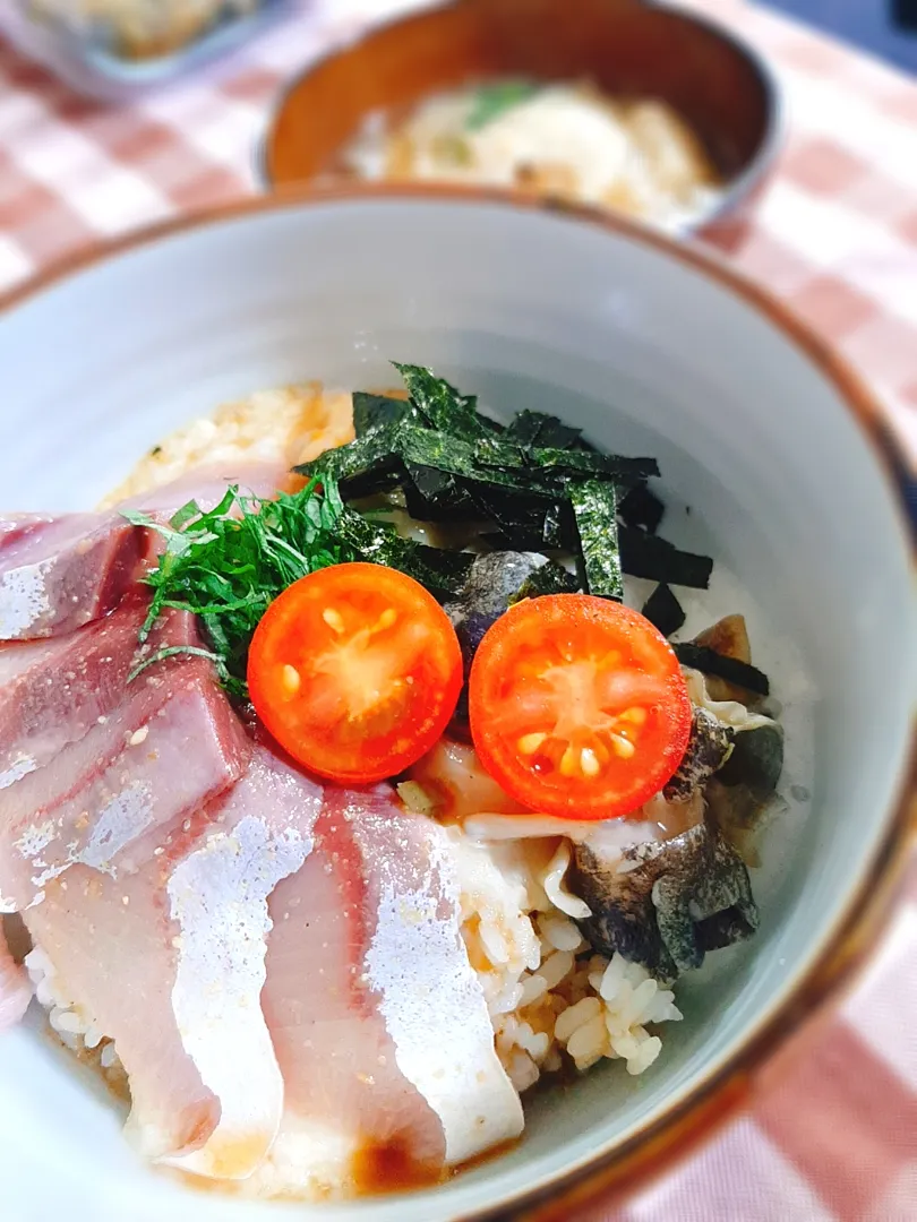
Depth-wise, of the red tomato slice at column 579, row 706 and the blurred background food at column 546, row 149, the nearer is the red tomato slice.
The real width of the red tomato slice at column 579, row 706 is roughly 3cm.
Weighing the seaweed garnish at column 511, row 484 against the sliced raw fish at column 191, row 972 for camera distance, the nearer is the sliced raw fish.
In the real world, the longest dimension of the seaweed garnish at column 511, row 484 is about 5cm.
